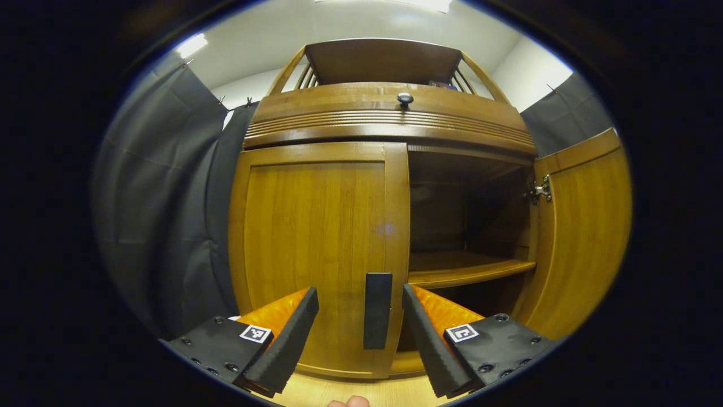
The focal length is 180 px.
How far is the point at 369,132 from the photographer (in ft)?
0.832

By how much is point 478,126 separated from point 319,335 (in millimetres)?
495

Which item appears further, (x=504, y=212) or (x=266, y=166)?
(x=504, y=212)

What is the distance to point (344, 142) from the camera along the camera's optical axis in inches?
9.97

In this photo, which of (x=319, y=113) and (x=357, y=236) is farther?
(x=319, y=113)

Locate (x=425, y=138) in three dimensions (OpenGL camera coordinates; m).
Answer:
(0.099, 0.119, -0.248)

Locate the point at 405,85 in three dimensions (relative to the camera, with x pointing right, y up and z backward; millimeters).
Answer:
(88, 269, -272)

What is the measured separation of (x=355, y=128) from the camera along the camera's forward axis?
0.257m

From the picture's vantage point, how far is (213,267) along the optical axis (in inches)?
27.75

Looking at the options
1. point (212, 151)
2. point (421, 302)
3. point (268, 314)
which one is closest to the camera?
point (268, 314)

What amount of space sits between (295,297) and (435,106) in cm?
36.7

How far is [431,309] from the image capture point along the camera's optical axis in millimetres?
100

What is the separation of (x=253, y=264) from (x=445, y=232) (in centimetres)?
60.0

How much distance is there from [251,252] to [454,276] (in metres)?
0.333

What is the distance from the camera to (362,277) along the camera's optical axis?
9.22 inches

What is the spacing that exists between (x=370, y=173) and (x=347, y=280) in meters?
0.174

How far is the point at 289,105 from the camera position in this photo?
0.282 meters

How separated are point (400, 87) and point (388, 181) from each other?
22.6 centimetres

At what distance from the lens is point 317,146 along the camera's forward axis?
0.255 meters

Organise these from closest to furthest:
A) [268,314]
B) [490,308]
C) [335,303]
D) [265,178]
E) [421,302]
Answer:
1. [268,314]
2. [421,302]
3. [335,303]
4. [265,178]
5. [490,308]

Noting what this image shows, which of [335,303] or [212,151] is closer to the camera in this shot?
[335,303]

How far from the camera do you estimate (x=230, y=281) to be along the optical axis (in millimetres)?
757

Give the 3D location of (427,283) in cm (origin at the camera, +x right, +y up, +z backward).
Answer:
(9.9, -12.9, -23.2)
